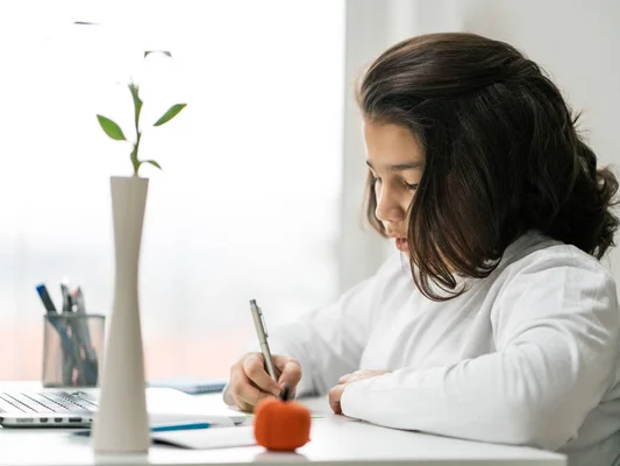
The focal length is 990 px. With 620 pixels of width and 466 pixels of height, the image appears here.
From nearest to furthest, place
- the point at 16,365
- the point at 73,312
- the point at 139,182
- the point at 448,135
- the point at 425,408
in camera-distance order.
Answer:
1. the point at 139,182
2. the point at 425,408
3. the point at 448,135
4. the point at 73,312
5. the point at 16,365

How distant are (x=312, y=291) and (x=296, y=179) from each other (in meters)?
0.28

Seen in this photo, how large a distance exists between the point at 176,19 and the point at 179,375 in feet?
2.68

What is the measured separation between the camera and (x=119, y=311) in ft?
2.83

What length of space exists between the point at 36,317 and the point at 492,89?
1.23m

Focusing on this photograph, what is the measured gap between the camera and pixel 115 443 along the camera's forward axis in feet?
2.77

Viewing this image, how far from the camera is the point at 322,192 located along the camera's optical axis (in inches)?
95.8

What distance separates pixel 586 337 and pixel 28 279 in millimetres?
1397

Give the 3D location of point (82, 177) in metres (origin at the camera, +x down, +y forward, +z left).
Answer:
(-0.12, 2.15, 0.50)

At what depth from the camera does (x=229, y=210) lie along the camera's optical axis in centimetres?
232

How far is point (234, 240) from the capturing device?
2326 millimetres

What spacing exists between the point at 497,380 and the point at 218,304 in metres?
1.35

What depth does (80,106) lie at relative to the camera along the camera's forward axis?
2.14 meters

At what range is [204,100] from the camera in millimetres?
2302

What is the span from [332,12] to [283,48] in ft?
0.55

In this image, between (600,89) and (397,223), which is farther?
(600,89)

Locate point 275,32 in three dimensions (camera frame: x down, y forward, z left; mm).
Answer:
(-485, 2384, 84)

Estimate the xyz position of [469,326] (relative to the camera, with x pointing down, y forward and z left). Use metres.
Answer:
(0.13, 1.35, -0.22)

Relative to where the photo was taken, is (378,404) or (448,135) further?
(448,135)

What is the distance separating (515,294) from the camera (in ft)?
3.98

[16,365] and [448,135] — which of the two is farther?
[16,365]

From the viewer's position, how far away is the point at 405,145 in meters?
1.35

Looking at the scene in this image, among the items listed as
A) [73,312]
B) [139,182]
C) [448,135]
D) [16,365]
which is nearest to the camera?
[139,182]
